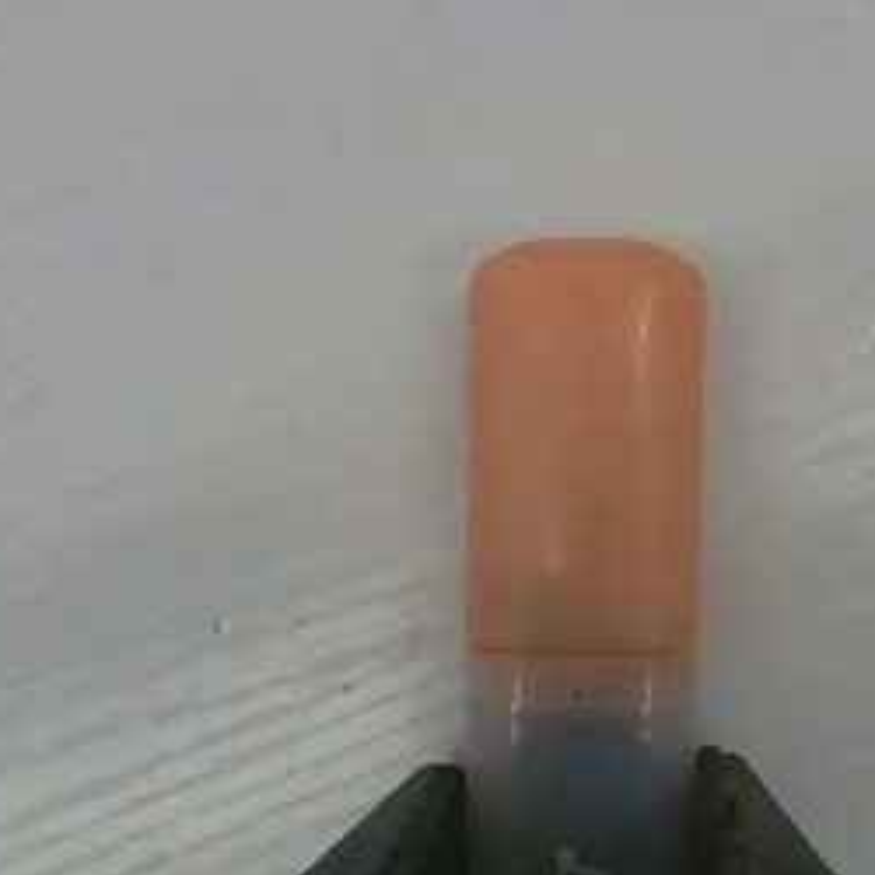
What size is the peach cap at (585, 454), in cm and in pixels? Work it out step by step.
True size ≈ 4.0 cm
Endpoints: (584, 653), (588, 240)
Size in pixels = √((588 − 584)² + (653 − 240)²) = 413 px
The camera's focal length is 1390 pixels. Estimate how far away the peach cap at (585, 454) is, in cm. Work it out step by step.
Depth = focal length × true size / size in pixels = 1390 × 4.0 / 413 = 13.5 cm
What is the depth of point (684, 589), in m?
0.138
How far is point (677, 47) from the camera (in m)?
0.145
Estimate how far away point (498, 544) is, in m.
0.136
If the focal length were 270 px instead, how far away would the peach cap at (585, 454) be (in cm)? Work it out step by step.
Depth = focal length × true size / size in pixels = 270 × 4.0 / 413 = 2.6 cm
